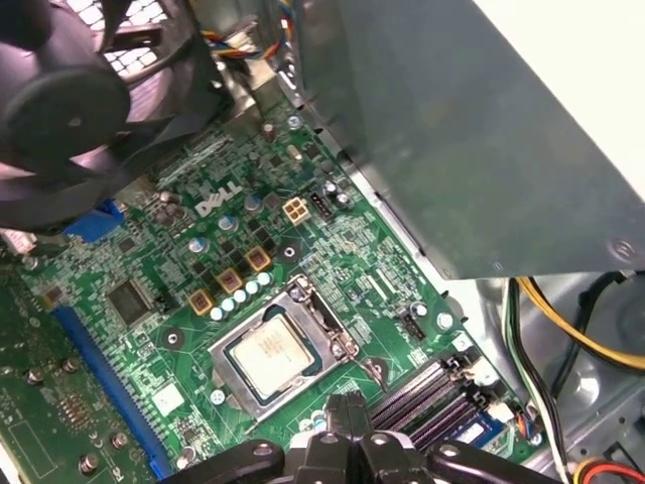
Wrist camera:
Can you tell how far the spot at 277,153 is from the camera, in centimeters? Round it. 22
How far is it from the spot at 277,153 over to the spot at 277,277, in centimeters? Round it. 7
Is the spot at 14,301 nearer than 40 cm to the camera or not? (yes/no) yes
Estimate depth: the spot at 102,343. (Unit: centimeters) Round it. 21
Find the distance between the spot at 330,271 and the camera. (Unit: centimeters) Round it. 21
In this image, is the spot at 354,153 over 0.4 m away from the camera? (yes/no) no
